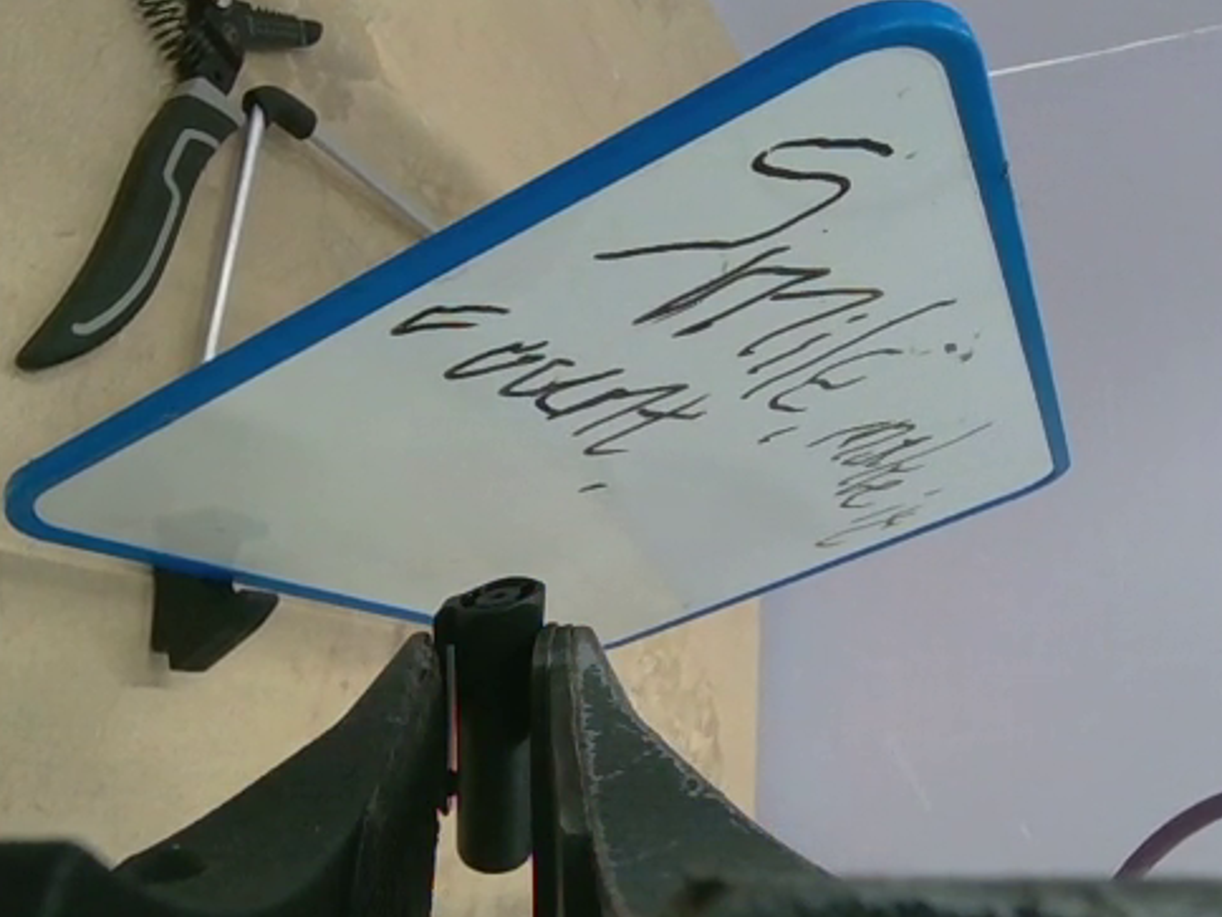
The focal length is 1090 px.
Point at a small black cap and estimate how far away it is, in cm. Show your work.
Position in the image: (493, 711)
Edge pixels: (488, 584), (488, 872)
Size in the image = 872 − 584 = 288 px
Physical size ≈ 4.0 cm
Distance = focal length × physical size / size in the image = 1090 × 4.0 / 288 = 15.1 cm
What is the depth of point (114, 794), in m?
0.275
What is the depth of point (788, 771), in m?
0.798
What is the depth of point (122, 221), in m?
0.279
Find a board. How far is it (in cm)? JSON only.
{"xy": [564, 407], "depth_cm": 24.7}
